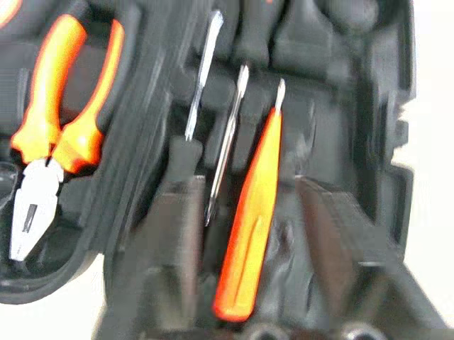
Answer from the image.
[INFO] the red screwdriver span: 11 cm
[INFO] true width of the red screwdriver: 2 cm
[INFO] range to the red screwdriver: 14 cm
